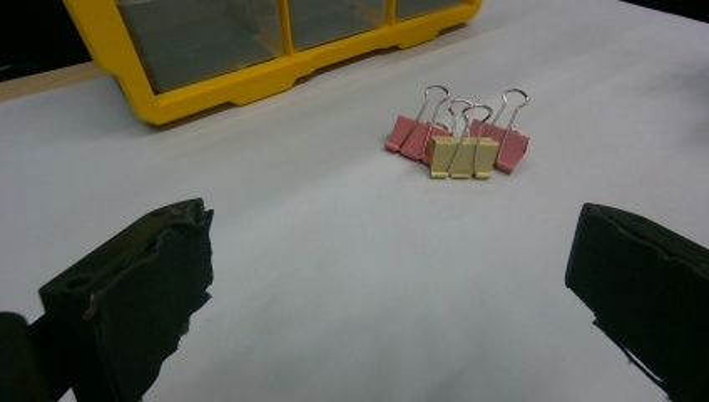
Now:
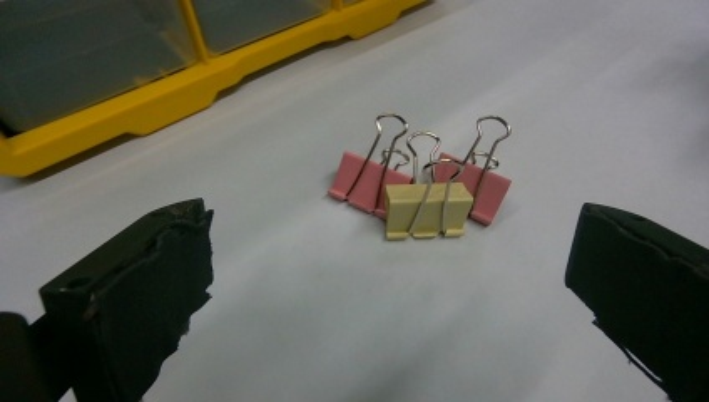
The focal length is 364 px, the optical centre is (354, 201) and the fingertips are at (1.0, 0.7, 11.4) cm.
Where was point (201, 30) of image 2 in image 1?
[291, 31]
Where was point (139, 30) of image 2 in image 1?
[238, 34]
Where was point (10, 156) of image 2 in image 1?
[155, 107]
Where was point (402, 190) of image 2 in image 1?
[444, 136]
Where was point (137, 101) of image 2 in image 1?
[239, 78]
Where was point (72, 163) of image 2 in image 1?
[191, 120]
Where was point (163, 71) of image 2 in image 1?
[257, 59]
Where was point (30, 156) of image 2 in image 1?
[167, 109]
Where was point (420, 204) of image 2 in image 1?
[458, 145]
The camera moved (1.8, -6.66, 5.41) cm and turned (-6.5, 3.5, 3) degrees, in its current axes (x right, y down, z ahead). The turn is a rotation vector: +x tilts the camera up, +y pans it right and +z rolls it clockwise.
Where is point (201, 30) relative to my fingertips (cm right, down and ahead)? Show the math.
Match in image 1: (291, 31)
Lens distortion: small
With the camera's turn undone = (291, 31) rotated by (6.5, -3.5, -3) degrees = (252, -21)
Shift in x = 252 − 201 = 51 px
Pixels from centre = 252 − 354 = -102 px
Depth = (focal length × move right − pixels from centre × move ahead) / shift = (364 × 1.8 − (-102) × 5.41) / 51 = (655.2 − (-551.82)) / 51 = 1207.02 / 51 = 23.7 cm
Right of the camera ≈ -10.1 cm
Down from the camera ≈ -11.2 cm
Offset = (right, down, depth) − fingertips = (-10.1, -11.2, 23.7) − (1.0, 0.7, 11.4) = (-11.1, -11.9, 12.3) cm
Between the fingers? no
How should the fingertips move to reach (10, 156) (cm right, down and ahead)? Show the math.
Match in image 1: (155, 107)
Lens distortion: small
With the camera's turn undone = (155, 107) rotated by (6.5, -3.5, -3) degrees = (111, 69)
Shift in x = 111 − 10 = 101 px
Pixels from centre = 111 − 354 = -243 px
Depth = (focal length × move right − pixels from centre × move ahead) / shift = (364 × 1.8 − (-243) × 5.41) / 101 = (655.2 − (-1314.63)) / 101 = 1969.83 / 101 = 19.5 cm
Right of the camera ≈ -18.6 cm
Down from the camera ≈ -2.4 cm
Offset = (right, down, depth) − fingertips = (-18.6, -2.4, 19.5) − (1.0, 0.7, 11.4) = (-19.6, -3.1, 8.1) cm
Between the fingers? no
